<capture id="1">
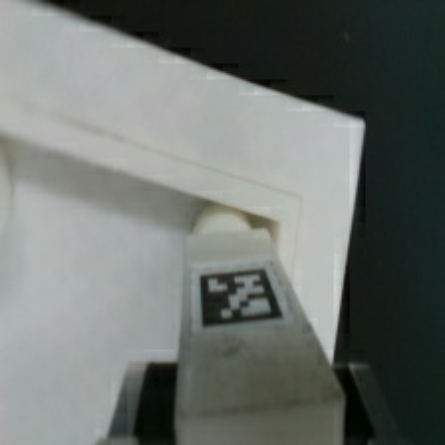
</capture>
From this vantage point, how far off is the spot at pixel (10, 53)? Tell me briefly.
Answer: 4.5 inches or so.
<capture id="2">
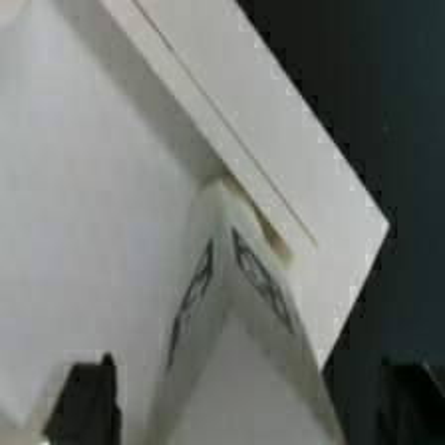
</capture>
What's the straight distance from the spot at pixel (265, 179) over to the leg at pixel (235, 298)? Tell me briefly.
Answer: Just about 2.3 inches.
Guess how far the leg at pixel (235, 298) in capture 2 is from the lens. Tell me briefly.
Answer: Around 2.4 inches.
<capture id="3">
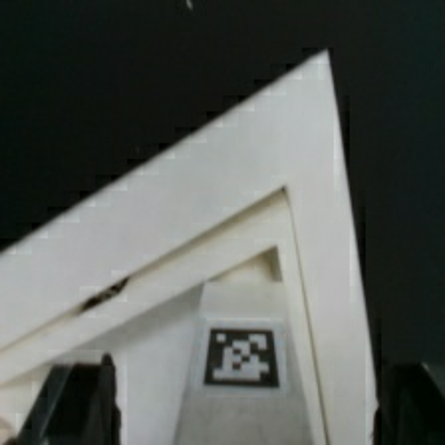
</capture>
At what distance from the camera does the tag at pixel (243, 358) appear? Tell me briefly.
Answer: Around 3.6 inches.
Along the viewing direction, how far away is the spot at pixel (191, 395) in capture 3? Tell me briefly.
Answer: 3.2 inches or so.
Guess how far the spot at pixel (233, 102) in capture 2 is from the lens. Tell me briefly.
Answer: Maybe 4.4 inches.
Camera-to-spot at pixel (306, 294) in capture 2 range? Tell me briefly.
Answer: 4.9 inches, roughly.
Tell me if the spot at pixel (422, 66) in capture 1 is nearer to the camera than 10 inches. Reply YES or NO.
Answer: YES.
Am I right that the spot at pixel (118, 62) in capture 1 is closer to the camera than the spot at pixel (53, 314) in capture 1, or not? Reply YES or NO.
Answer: YES.
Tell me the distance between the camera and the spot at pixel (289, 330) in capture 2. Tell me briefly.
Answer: About 3.1 inches.
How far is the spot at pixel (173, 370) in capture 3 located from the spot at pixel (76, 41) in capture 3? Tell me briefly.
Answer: 3.8 inches
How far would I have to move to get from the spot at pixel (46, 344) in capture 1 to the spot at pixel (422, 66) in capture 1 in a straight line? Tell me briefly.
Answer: Close to 7.5 inches.
